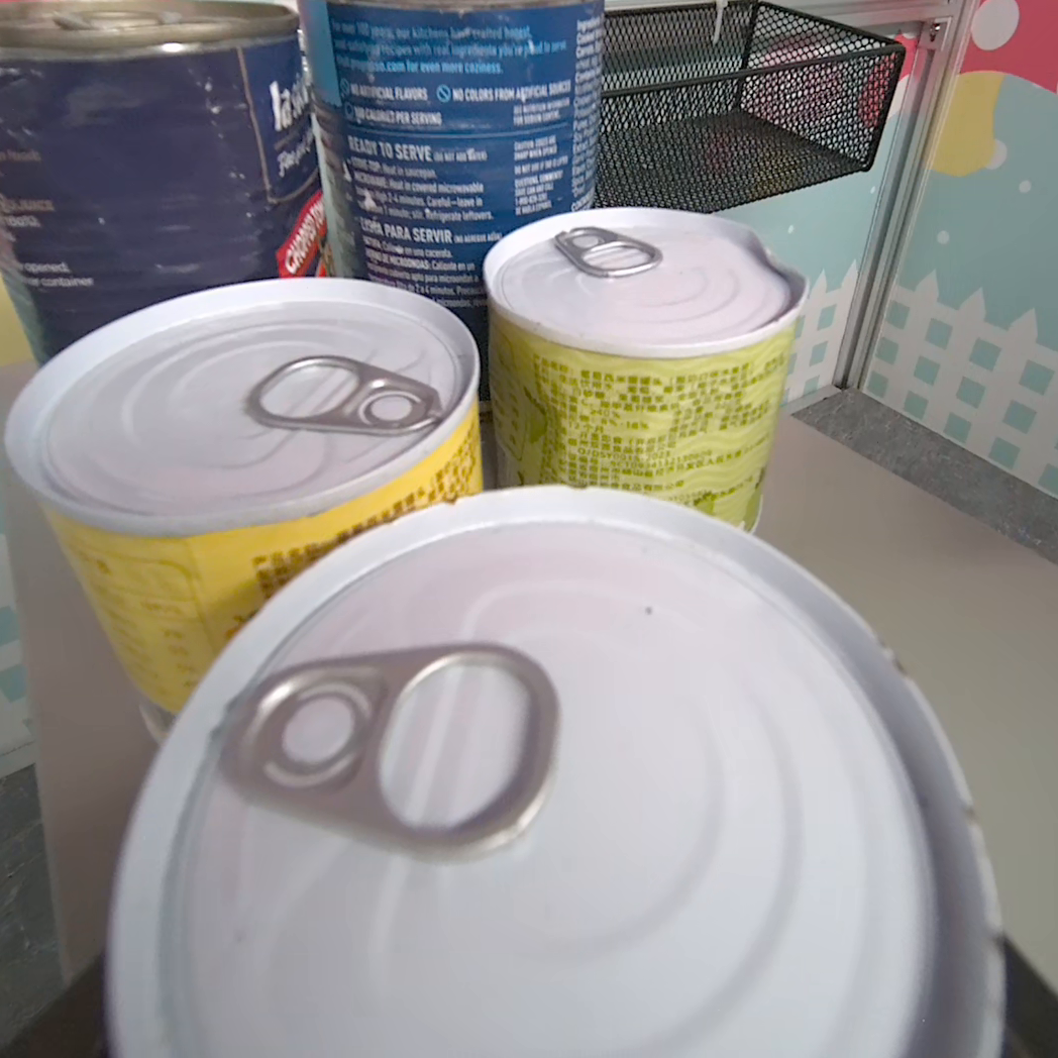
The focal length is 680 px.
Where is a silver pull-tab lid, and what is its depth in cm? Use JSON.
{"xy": [326, 790], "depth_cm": 6.1}
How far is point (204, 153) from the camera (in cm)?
13.2
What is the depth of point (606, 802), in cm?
6.1
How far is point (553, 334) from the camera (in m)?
0.135
